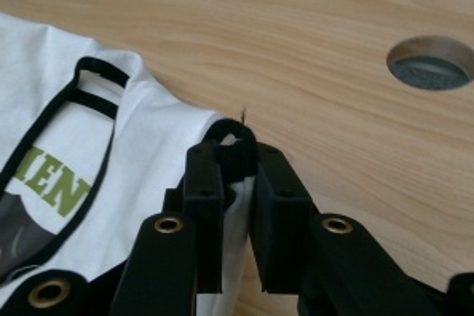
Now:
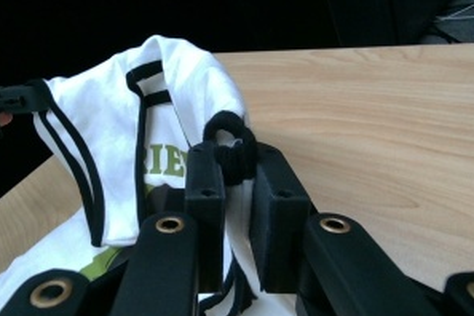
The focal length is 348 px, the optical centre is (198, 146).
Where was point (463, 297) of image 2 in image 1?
on the gripper
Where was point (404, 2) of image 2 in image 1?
out of view
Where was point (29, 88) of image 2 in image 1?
moved
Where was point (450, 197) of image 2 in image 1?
[325, 151]
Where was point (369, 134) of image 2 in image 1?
[254, 70]
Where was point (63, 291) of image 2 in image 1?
on the gripper
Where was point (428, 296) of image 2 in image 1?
on the gripper
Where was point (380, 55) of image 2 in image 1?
out of view
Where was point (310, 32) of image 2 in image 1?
out of view
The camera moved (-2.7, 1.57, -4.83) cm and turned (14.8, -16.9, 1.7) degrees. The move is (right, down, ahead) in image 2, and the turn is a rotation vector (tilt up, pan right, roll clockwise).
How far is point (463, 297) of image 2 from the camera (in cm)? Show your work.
Same point in image 1: it moves with the camera, so can't triangulate
Depth ~ 5.2 cm
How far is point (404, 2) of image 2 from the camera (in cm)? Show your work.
Same point in image 1: out of view, so can't triangulate
Depth ~ 135.9 cm
